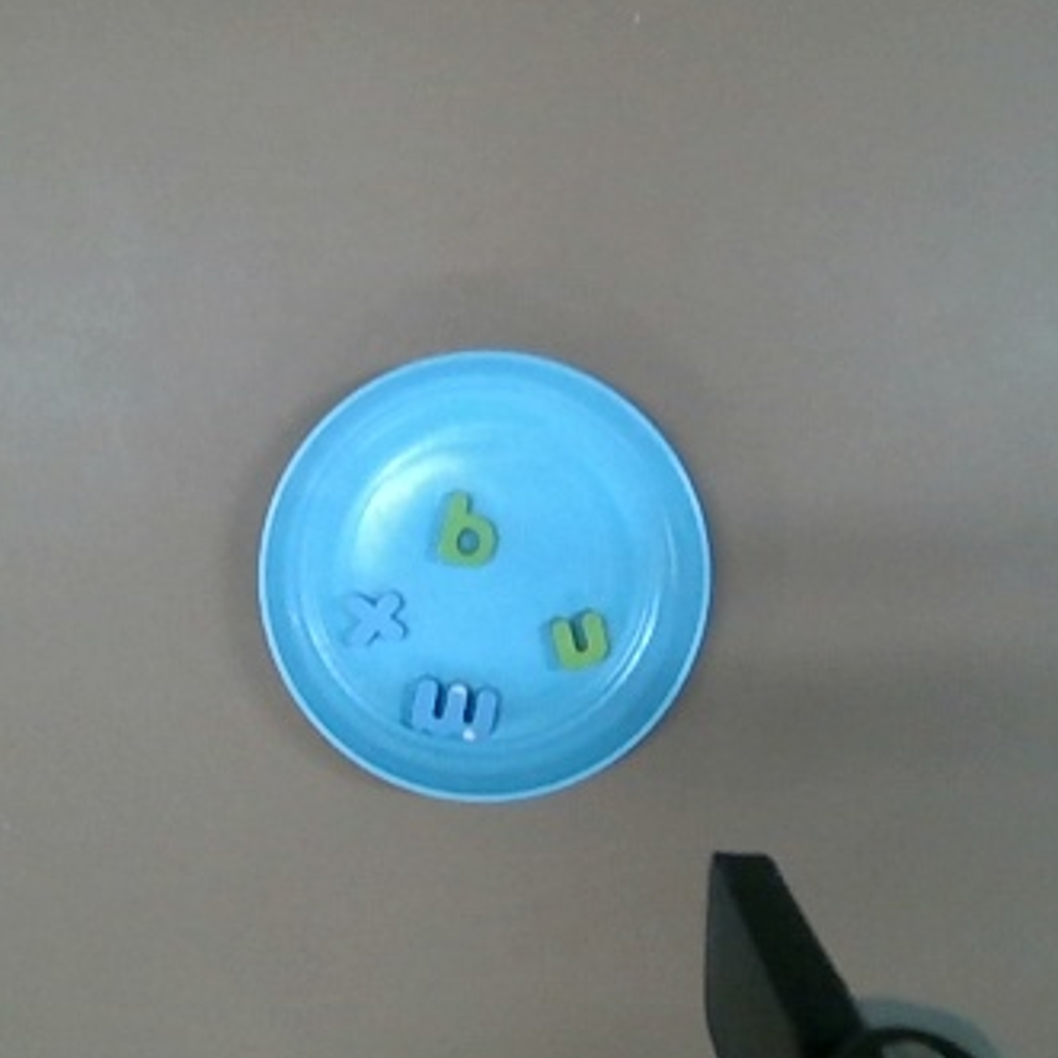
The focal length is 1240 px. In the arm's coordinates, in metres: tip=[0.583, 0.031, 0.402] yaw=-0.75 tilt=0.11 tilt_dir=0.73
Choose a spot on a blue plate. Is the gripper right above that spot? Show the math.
Blue plate: pixel (484, 544)
Going straight down, the gripper lands at: (390, 613)
Gap right in the image ≈ 0.044 m
Gap up in the image ≈ 0.031 m
Image right, in the arm's axes = (cos(yaw), sin(yaw)) = (cos(-0.75), sin(-0.75)) = (0.732, -0.682)
Image up, in the arm's axes = (-sin(yaw), cos(yaw)) = (0.682, 0.732)
Move = gap right × image right + gap up × image up = 0.044 × (0.732, -0.682) + 0.031 × (0.682, 0.732) = (0.053, -0.007) m
New position = tip + move = (0.583, 0.031) + (0.053, -0.007) = (0.636, 0.024) m
Distance to move = √(0.053² + (-0.007)²) = 0.053 m
Lined up (within 0.02 m)? 0.053 ≥ 0.02, so no
